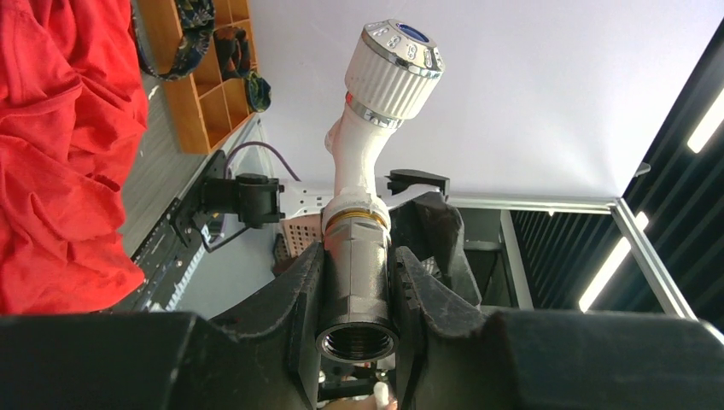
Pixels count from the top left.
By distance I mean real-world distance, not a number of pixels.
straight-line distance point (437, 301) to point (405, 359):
0.6 in.
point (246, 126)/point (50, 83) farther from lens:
Point (246, 126).
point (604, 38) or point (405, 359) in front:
Point (405, 359).
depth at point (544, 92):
31.0 in.
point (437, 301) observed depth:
3.4 in.
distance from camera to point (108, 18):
15.4 in.
